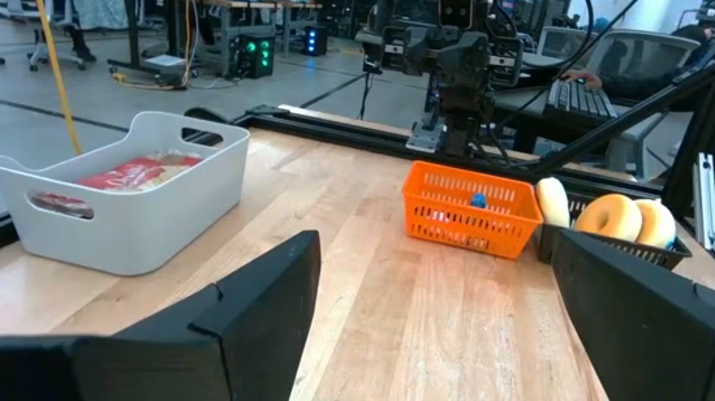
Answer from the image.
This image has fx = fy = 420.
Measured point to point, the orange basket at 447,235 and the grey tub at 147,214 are 290 mm apart.
